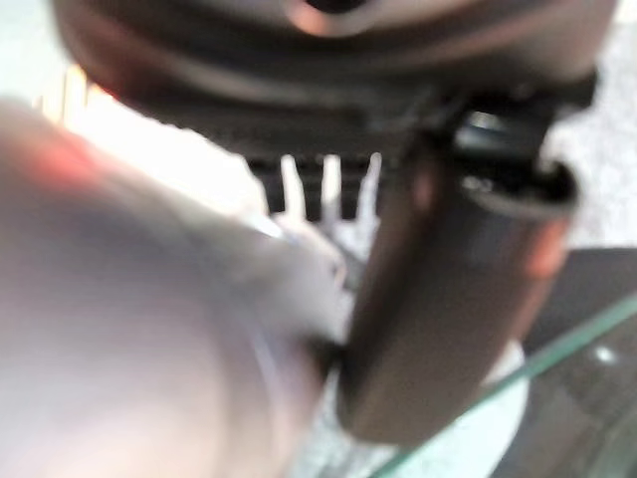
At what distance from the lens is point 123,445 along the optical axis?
0.040 m

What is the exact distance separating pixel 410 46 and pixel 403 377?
0.065m

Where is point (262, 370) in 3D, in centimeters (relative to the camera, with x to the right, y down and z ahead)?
(-1.5, 2.6, 6.5)

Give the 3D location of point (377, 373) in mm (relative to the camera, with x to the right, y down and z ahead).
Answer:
(11, 30, 74)

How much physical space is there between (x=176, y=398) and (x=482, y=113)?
6.5cm

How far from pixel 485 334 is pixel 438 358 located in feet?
0.038

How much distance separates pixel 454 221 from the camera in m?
0.048

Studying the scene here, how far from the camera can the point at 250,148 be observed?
69 mm

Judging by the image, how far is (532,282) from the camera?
0.168 ft

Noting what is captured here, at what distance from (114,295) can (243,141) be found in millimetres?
39

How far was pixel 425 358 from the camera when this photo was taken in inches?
2.56

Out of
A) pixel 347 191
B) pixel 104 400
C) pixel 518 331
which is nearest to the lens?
pixel 104 400

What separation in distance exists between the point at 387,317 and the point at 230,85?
0.168ft

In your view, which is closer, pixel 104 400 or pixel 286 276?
pixel 104 400

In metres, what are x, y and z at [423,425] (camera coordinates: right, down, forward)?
(0.026, 0.050, 0.086)

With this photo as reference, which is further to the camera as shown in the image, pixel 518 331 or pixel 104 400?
pixel 518 331

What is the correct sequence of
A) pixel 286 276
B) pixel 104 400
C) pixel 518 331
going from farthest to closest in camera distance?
1. pixel 286 276
2. pixel 518 331
3. pixel 104 400

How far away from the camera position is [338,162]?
12.9 centimetres

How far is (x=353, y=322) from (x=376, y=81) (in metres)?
0.058

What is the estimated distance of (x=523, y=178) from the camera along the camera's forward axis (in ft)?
0.169

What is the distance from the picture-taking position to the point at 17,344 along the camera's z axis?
3.4 cm

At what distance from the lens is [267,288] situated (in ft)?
0.260

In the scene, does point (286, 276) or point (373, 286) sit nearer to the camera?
point (373, 286)
